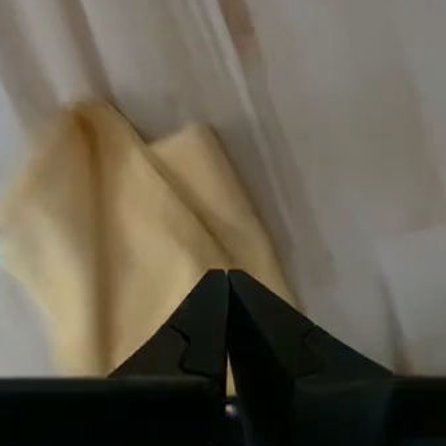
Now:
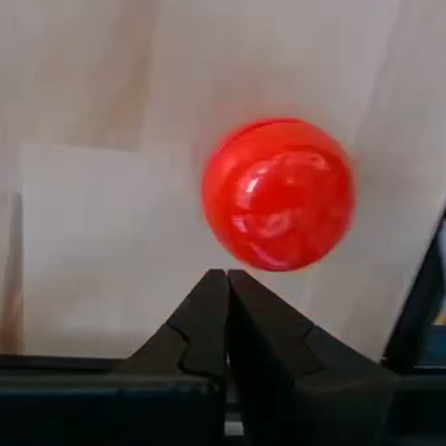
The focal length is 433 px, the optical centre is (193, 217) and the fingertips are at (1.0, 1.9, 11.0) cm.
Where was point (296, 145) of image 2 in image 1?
out of view
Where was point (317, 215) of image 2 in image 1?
out of view
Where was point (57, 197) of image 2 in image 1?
[408, 270]
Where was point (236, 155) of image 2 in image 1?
out of view
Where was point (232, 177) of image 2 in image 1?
out of view
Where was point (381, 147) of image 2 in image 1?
out of view
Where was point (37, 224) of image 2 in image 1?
[401, 291]
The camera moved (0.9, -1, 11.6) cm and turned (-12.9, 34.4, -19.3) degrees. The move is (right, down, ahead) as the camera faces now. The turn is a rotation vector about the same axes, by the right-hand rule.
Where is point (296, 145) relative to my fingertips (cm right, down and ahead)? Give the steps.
Same point in image 1: out of view, so can't triangulate
Estimated depth ≈ 14.0 cm
Right of the camera = (x − centre x) × depth ÷ focal length = (296 − 193) × 14.0 ÷ 433 = 3.3 cm
Down from the camera = (y − centre y) × depth ÷ focal length = (145 − 217) × 14.0 ÷ 433 = -2.3 cm
Offset = (right, down, depth) − fingertips = (3.3, -2.3, 14.0) − (1.0, 1.9, 11.0) = (2.3, -4.2, 3.0) cm
Would the fingertips close on that exact spot? no
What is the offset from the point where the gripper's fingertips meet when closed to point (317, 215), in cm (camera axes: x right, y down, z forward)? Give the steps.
Same point in image 1: out of view, so can't triangulate
Estimated depth ≈ 14.0 cm
Right of the camera = (x − centre x) × depth ÷ focal length = (317 − 193) × 14.0 ÷ 433 = 4.0 cm
Down from the camera = (y − centre y) × depth ÷ focal length = (215 − 217) × 14.0 ÷ 433 = -0.1 cm
Offset = (right, down, depth) − fingertips = (4.0, -0.1, 14.0) − (1.0, 1.9, 11.0) = (3.0, -2.0, 3.0) cm
Would the fingertips close on that exact spot? no
